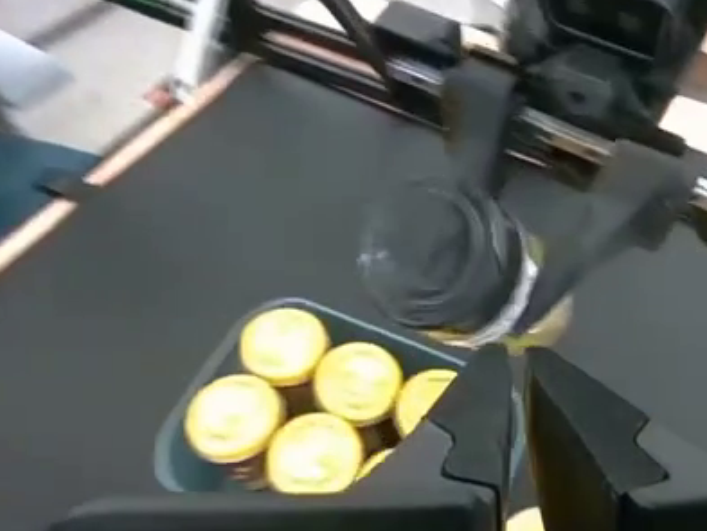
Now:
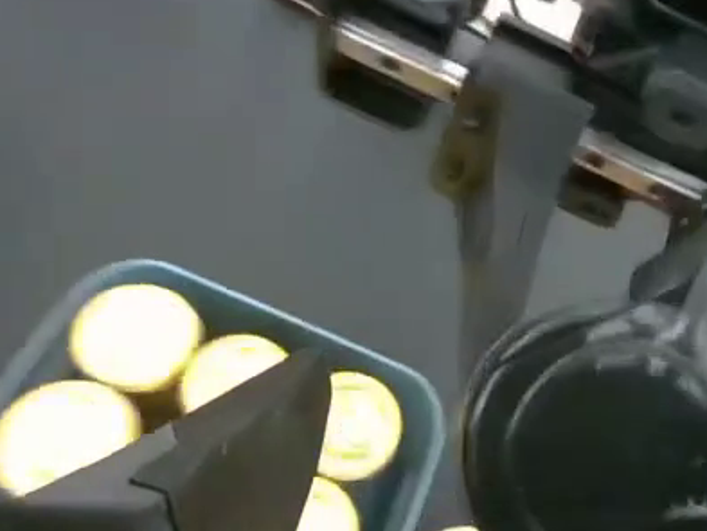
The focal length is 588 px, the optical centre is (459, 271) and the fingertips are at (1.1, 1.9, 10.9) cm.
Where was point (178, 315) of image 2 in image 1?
[311, 327]
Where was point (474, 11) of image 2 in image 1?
[459, 44]
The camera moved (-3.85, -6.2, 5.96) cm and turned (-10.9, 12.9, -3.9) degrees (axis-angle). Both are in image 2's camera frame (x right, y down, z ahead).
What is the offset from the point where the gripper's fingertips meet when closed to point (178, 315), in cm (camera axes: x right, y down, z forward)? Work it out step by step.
Match in image 1: (311, 327)
Lens distortion: small
Without the rotation = (311, 327) rotated by (10.9, -12.9, 3.9) degrees = (158, 198)
Shift in y = 198 - 315 = -117 px
Pixels from centre = 198 - 271 = -73 px
Depth = (focal length · move down - pixels from centre · move ahead) / shift = (588 · (-6.2) - (-73) · 5.96) / (-117) = (-3645.6 - (-435.08)) / (-117) = -3210.52 / (-117) = 27.4 cm
Right of the camera = (x - centre x) · depth / focal length = (178 - 459) · 27.4 / 588 = -13.1 cm
Down from the camera = (y - centre y) · depth / focal length = (315 - 271) · 27.4 / 588 = 2.1 cm
Offset = (right, down, depth) - fingertips = (-13.1, 2.1, 27.4) - (1.1, 1.9, 10.9) = (-14.2, 0.2, 16.5) cm
Is that point where the fingertips would close? no
